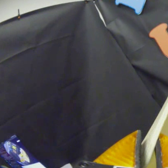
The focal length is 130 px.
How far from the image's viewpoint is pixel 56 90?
86.8cm

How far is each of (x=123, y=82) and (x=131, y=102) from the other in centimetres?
18.3

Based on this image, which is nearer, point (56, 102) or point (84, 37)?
point (56, 102)

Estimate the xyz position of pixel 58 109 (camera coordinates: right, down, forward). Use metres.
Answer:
(-0.180, 0.184, 0.841)

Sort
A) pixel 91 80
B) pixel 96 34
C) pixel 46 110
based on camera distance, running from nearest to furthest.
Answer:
pixel 46 110
pixel 91 80
pixel 96 34

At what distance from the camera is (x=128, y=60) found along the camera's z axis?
3.331 ft

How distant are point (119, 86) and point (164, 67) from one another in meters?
0.365

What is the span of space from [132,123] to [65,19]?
3.528 feet

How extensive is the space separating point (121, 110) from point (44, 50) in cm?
73.5

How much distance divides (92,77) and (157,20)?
0.649m

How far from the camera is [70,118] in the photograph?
0.839 metres

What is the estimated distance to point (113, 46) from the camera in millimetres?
1032

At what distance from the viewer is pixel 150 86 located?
95.1 cm

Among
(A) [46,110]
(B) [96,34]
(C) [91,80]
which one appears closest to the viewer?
(A) [46,110]

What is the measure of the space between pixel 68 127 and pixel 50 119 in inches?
5.04

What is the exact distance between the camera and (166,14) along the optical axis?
624mm

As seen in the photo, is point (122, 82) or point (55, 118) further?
point (122, 82)

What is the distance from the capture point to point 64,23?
3.260ft

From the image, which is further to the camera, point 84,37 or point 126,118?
point 84,37

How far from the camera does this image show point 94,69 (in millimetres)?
952

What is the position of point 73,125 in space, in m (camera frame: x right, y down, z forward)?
(-0.092, 0.297, 0.832)

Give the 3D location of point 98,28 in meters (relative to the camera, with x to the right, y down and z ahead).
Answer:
(0.088, -0.543, 1.066)

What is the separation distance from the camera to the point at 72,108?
0.859 metres
